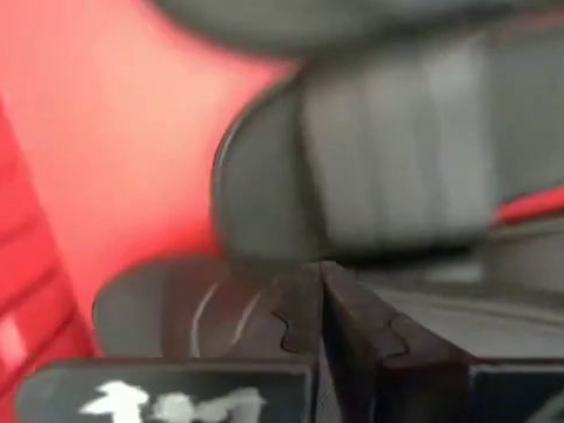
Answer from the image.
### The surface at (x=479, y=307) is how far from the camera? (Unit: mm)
about 155 millimeters

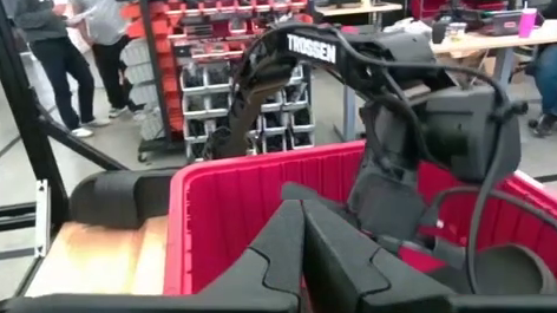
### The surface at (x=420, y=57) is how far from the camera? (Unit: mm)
about 367 millimeters

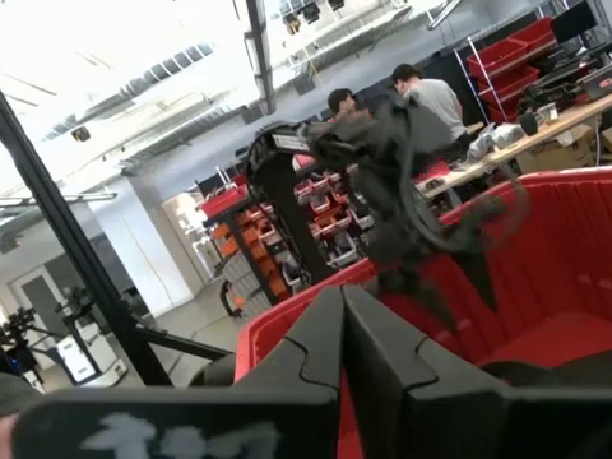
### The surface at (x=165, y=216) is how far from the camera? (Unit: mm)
about 4881 millimeters

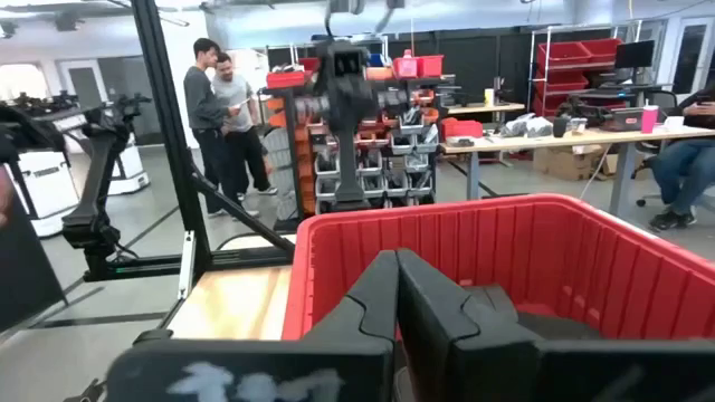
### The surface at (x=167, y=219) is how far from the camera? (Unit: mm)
about 3427 millimeters

